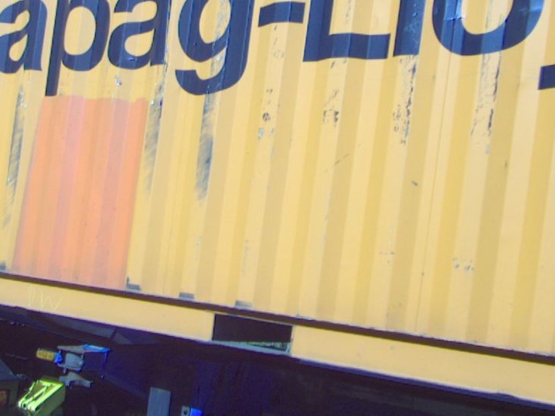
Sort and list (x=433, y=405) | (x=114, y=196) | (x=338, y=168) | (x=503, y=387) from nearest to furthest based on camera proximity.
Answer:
1. (x=503, y=387)
2. (x=338, y=168)
3. (x=114, y=196)
4. (x=433, y=405)

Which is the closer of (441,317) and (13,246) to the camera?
(441,317)

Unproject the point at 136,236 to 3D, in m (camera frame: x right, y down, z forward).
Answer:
(-0.65, 0.12, 3.37)

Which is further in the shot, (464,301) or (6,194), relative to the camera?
(6,194)

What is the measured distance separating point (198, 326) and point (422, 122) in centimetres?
120

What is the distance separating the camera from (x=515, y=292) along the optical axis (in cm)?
268

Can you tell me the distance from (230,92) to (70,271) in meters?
1.11

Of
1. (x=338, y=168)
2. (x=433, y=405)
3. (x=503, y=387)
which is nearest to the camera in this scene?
(x=503, y=387)

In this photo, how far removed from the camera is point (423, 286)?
9.18 feet

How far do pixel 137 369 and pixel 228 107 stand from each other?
141cm

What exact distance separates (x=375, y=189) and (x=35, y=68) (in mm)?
1840

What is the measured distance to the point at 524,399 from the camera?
103 inches

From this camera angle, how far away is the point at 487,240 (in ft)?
8.93

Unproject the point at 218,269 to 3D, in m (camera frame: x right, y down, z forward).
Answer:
(-0.25, 0.25, 3.13)

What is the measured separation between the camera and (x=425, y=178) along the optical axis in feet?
9.31

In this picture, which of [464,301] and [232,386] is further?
[232,386]

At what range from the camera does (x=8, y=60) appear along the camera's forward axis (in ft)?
12.3

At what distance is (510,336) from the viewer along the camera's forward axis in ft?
8.76

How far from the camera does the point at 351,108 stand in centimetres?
298

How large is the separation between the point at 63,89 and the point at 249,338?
151 cm

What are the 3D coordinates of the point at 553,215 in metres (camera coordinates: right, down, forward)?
(0.93, 0.03, 2.69)

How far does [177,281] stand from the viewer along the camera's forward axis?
3229 millimetres

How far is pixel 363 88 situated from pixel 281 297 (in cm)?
84
